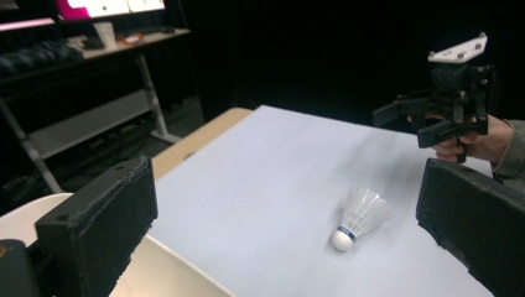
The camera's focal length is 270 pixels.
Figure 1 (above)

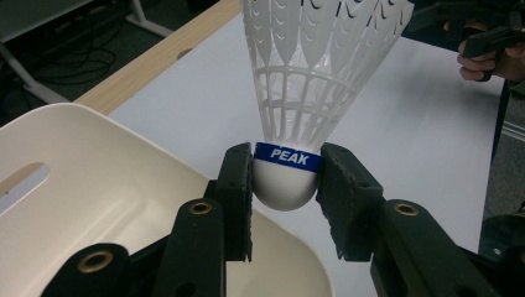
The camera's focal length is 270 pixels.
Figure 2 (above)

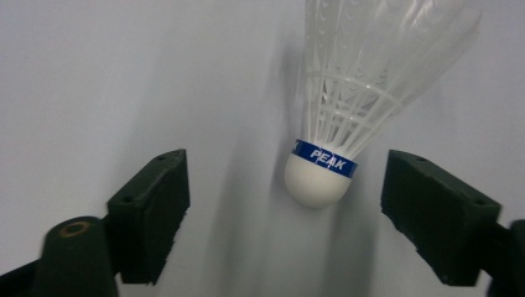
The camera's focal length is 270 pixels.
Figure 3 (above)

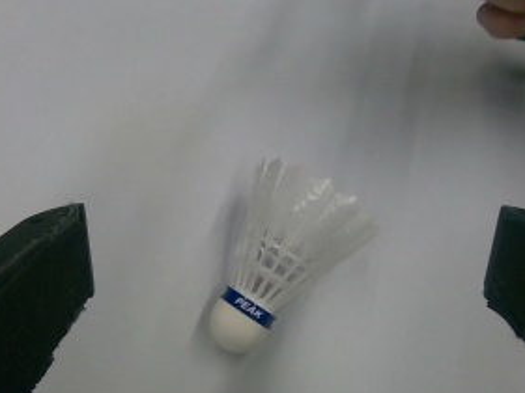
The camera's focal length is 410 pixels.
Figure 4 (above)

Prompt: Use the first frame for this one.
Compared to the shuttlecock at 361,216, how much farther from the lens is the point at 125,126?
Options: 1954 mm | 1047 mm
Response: 1954 mm

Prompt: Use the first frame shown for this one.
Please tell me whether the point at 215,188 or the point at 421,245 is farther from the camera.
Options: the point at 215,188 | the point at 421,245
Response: the point at 215,188

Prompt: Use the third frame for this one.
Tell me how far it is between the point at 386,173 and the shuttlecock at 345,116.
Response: 24 mm

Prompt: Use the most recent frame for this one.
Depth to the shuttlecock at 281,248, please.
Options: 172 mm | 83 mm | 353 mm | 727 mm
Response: 172 mm

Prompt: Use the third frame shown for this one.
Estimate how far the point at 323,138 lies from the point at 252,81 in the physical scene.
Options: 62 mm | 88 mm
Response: 62 mm

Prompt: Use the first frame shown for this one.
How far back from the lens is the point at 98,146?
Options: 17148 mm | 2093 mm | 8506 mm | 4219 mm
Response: 2093 mm

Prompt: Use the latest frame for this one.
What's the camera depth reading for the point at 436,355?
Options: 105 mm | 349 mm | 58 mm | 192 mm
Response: 192 mm

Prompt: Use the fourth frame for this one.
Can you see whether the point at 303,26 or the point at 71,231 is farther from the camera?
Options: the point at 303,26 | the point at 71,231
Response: the point at 303,26

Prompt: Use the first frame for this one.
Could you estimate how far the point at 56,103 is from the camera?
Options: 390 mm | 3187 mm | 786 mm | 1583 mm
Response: 1583 mm

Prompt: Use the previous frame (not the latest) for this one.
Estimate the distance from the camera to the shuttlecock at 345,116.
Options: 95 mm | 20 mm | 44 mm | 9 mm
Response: 95 mm

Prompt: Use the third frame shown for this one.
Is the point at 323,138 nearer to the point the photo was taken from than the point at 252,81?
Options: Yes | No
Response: Yes

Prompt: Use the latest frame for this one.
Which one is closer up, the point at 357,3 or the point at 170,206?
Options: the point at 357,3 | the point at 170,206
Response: the point at 170,206

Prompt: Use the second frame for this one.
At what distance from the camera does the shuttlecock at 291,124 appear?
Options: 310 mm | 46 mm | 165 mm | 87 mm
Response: 87 mm

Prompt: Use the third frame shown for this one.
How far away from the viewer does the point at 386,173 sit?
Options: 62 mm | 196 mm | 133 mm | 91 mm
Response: 91 mm

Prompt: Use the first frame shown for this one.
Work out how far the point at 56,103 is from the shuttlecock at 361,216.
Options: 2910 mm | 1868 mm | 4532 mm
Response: 1868 mm

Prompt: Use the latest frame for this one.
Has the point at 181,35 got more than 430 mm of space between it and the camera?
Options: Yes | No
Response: No

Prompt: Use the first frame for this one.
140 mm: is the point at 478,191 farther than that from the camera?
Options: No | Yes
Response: No

